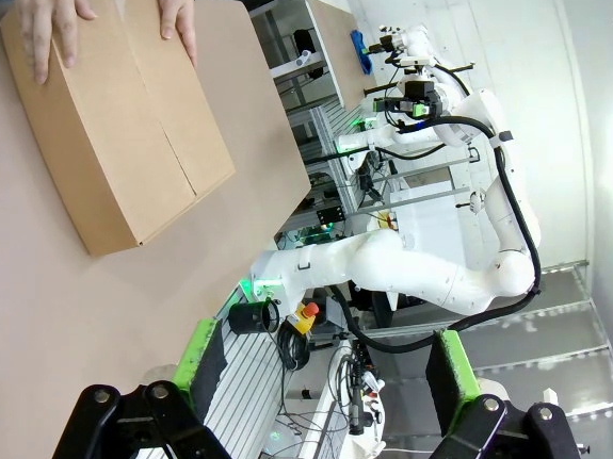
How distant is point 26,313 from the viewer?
350 mm

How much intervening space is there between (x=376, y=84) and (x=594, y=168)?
1.99 m

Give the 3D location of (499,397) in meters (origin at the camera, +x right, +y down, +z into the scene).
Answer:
(0.055, 0.048, 0.093)

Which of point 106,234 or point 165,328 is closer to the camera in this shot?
point 106,234

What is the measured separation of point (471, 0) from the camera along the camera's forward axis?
249.9cm

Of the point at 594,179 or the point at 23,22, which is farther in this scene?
the point at 594,179

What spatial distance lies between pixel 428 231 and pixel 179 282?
5.573 feet

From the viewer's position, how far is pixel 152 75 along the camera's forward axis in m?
0.47

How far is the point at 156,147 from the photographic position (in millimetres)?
459

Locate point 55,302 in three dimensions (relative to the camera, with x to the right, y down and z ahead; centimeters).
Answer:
(-30.1, 8.7, 39.1)

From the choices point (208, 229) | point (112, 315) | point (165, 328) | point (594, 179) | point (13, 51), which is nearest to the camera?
point (13, 51)

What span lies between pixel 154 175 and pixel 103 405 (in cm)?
40.2

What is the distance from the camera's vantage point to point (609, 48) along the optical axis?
6.064ft

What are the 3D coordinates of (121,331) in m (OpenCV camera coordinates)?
(-0.253, 0.139, 0.473)

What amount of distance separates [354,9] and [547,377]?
329.3 cm

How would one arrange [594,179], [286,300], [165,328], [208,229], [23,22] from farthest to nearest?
[594,179]
[286,300]
[208,229]
[165,328]
[23,22]

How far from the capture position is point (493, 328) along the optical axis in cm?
296.9

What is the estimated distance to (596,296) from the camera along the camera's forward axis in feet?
9.17

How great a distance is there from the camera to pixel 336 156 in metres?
1.88

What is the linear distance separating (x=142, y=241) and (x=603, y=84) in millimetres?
3085

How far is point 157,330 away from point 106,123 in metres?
0.31

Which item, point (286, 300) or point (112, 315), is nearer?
point (112, 315)

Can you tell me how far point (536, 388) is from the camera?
233.0 cm
